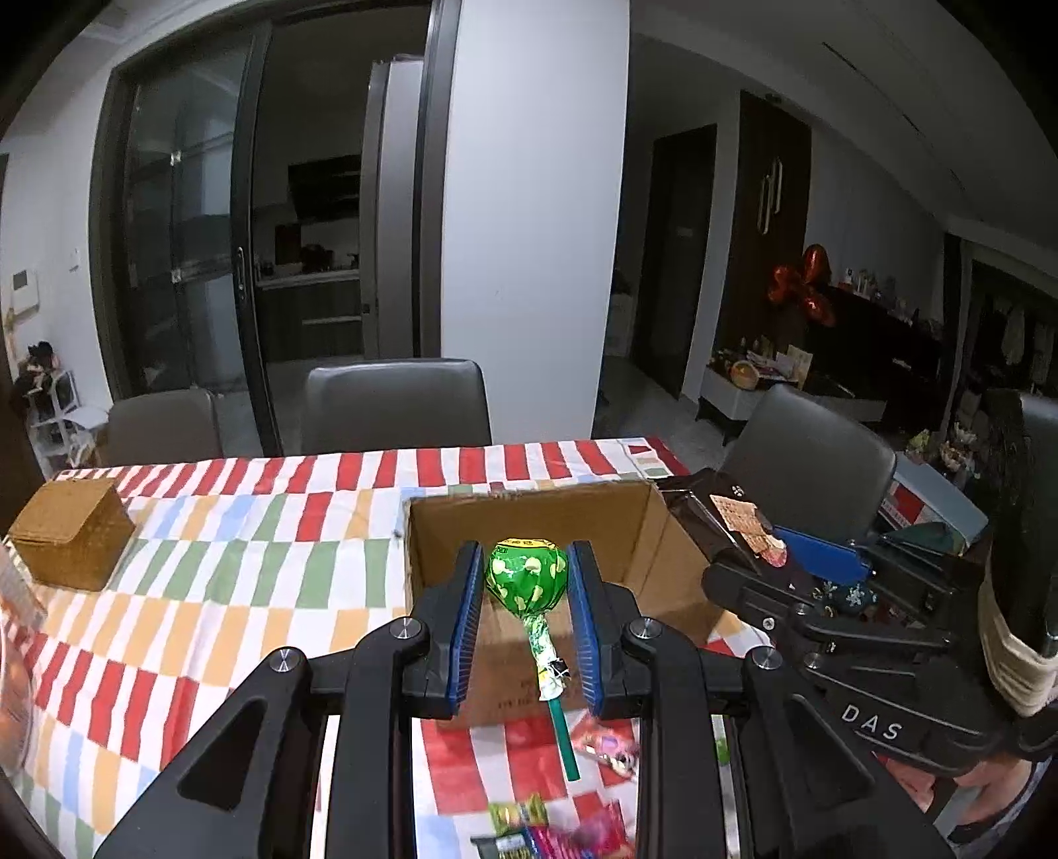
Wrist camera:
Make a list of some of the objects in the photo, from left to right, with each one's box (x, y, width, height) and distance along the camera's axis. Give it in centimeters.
black leather chair: [301, 359, 190, 95], 75.1 cm
small brown cardboard box: [405, 481, 318, 246], 40.9 cm
wrapped candy: [571, 712, 68, 66], 27.8 cm
dark wooden door: [633, 125, 83, 272], 262.1 cm
dark wooden door: [714, 92, 97, 257], 171.2 cm
black leather chair: [722, 385, 174, 159], 68.9 cm
red foil balloon: [767, 264, 34, 41], 201.5 cm
red foil balloon: [801, 286, 35, 41], 194.6 cm
red foil balloon: [803, 244, 28, 41], 202.0 cm

